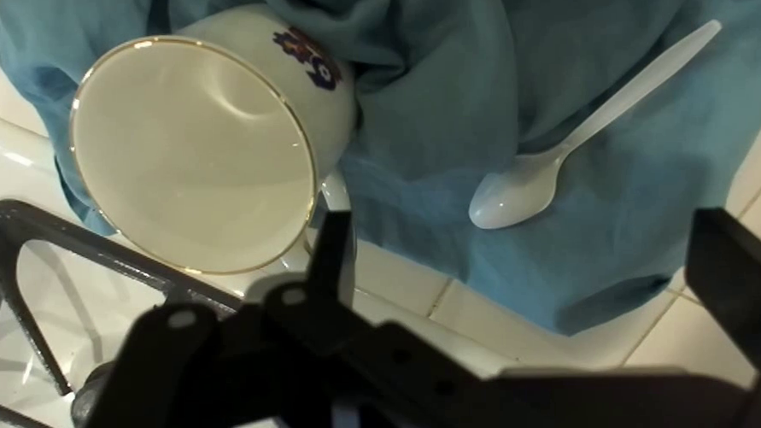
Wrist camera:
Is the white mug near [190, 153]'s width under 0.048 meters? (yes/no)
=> no
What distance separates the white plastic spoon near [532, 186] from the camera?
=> about 29.4 centimeters
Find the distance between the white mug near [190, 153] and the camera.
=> about 22.3 centimeters
